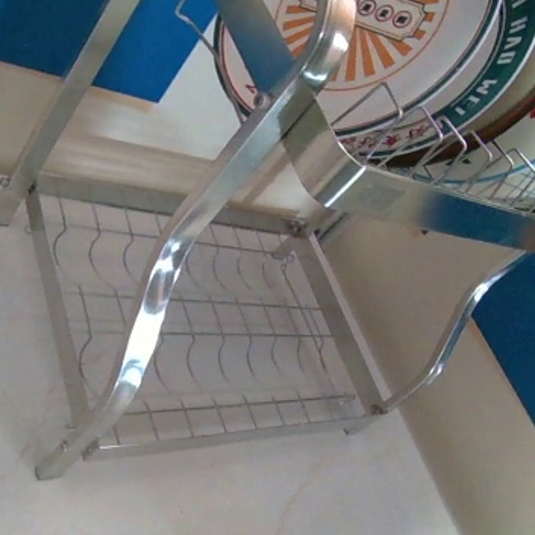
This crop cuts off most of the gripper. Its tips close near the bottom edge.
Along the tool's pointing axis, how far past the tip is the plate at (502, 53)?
31.2 centimetres
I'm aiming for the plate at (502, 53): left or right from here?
right
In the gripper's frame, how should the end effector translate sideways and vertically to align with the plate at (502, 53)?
right by 13.8 centimetres and up by 5.3 centimetres
